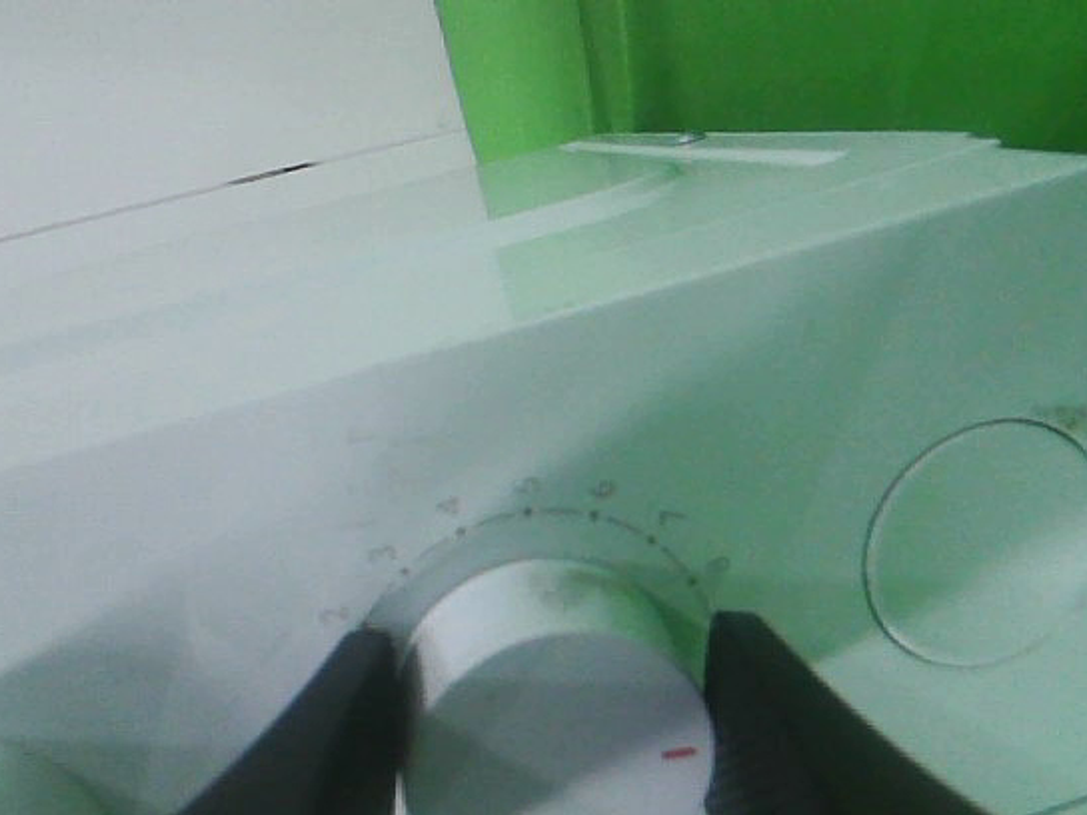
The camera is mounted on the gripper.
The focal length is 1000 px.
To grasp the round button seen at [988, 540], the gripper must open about 34 millimeters.
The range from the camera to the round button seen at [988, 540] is 130 millimeters.
